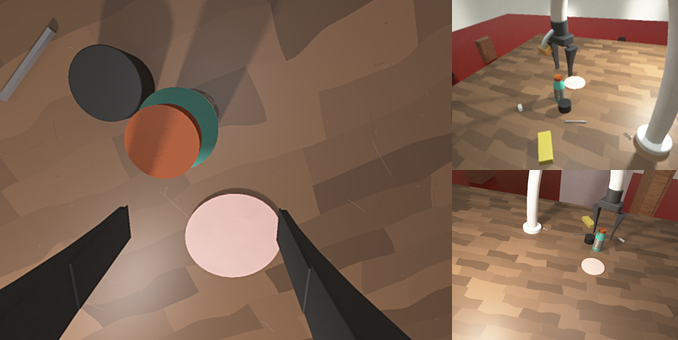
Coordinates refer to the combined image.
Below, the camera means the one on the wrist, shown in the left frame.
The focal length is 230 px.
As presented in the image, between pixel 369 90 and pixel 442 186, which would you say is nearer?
pixel 369 90

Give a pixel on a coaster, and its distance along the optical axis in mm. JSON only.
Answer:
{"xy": [232, 234], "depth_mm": 231}

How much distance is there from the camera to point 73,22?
17.5 cm

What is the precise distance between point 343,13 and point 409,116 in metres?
0.10

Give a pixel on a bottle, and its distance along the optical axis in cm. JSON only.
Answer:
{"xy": [172, 131], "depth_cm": 9.2}

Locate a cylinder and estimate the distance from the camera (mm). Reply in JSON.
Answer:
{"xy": [110, 82], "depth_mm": 158}

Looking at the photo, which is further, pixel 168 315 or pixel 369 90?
pixel 168 315

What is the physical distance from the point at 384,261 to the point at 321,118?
0.17 meters

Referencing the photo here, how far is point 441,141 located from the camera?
0.21 meters

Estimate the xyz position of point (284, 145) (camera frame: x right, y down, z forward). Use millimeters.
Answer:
(52, -22, 208)

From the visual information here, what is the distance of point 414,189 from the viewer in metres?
0.22

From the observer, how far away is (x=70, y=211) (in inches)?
8.83

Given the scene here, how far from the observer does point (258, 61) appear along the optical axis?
0.18 metres

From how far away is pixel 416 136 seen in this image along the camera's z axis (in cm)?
20.7

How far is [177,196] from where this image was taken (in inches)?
8.71

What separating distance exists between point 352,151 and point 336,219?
70 mm

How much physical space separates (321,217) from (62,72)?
262 millimetres

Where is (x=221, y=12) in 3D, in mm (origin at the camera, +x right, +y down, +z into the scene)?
(-3, -118, 174)

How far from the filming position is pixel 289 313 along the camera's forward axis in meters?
0.27

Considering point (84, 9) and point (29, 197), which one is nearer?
point (84, 9)
